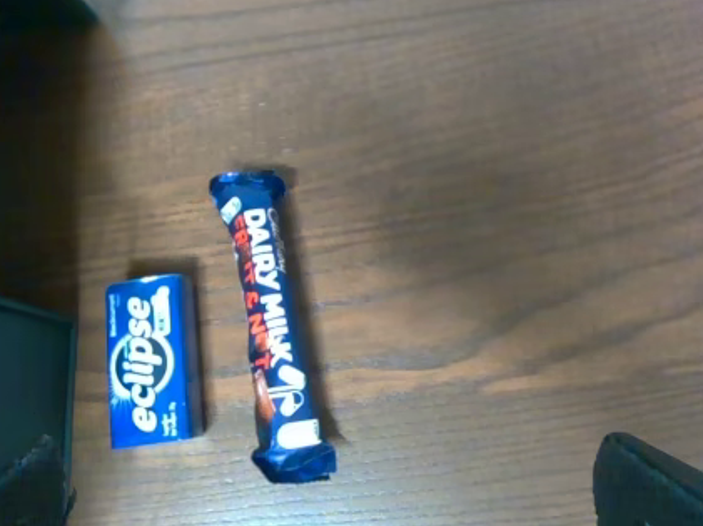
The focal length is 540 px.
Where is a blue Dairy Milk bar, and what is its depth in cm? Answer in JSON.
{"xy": [268, 323], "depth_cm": 24.1}
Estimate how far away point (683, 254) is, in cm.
24.2
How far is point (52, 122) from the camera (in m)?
0.319
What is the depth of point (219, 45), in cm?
31.1
